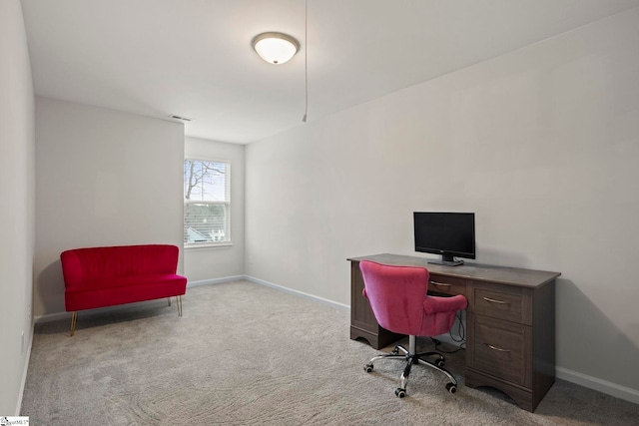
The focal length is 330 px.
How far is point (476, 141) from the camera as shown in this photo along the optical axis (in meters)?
3.12

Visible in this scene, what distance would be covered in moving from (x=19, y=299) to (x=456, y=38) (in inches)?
151

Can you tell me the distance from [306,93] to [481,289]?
274 centimetres

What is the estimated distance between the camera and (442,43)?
2.74 m

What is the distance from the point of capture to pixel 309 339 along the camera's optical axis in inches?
134

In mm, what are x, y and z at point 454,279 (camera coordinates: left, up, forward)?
(-1072, -530, 2607)

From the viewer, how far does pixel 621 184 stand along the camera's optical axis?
7.71ft

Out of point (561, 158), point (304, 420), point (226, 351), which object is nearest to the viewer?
point (304, 420)

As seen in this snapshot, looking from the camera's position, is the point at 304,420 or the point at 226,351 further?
the point at 226,351

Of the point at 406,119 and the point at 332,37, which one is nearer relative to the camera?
the point at 332,37

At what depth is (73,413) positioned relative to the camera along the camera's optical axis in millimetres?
2145

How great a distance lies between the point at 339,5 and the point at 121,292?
12.2ft

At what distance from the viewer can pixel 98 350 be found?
3150 mm

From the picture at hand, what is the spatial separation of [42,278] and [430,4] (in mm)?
4977

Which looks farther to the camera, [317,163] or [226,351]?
[317,163]

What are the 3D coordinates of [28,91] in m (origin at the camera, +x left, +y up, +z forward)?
(2.69, 1.12, 3.04)

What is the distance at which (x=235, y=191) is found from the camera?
6.40 m

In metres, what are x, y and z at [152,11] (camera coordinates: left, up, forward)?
(1.17, 1.42, 2.31)

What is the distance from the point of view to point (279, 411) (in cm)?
217

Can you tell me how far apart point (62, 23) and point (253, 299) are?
382cm

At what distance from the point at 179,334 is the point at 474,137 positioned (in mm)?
3659

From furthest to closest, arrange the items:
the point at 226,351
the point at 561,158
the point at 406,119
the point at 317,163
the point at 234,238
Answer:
the point at 234,238
the point at 317,163
the point at 406,119
the point at 226,351
the point at 561,158

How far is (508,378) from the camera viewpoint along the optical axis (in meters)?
2.29
